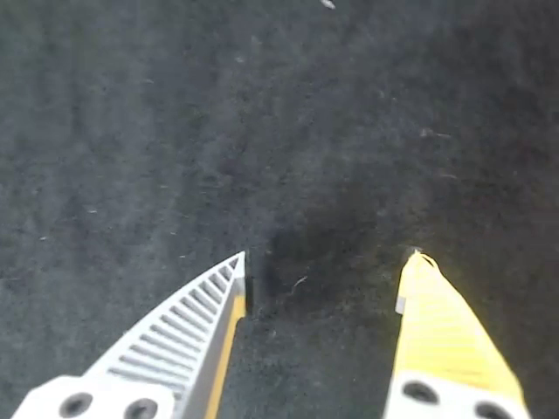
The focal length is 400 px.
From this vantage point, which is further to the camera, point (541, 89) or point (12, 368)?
point (12, 368)

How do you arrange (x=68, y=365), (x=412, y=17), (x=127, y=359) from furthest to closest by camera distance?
(x=68, y=365) → (x=412, y=17) → (x=127, y=359)

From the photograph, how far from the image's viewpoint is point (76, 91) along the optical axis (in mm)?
126

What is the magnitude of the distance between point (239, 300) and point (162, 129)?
0.058 metres

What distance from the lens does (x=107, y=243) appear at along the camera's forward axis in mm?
132

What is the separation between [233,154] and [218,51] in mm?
32

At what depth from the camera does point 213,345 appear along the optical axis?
92 mm

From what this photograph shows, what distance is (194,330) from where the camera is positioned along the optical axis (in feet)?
0.304

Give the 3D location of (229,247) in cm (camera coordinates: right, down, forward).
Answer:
(-1.3, 1.4, 13.0)

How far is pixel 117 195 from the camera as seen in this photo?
5.10 inches

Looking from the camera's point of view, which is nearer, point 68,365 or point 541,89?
point 541,89

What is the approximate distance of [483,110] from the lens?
120 mm

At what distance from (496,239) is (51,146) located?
14.4cm

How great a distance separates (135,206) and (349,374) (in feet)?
0.295

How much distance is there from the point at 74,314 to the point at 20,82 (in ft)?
0.255

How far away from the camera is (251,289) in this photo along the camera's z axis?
129 millimetres

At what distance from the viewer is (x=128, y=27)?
4.81 inches

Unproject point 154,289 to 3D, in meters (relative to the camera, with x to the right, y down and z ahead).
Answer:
(-0.039, 0.028, 0.133)

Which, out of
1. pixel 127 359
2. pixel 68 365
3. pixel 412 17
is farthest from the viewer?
pixel 68 365

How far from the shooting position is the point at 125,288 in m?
0.134

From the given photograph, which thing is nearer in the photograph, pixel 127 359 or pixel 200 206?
pixel 127 359

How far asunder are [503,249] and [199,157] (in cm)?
10.0

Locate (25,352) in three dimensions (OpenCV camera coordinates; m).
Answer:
(-0.085, 0.052, 0.139)
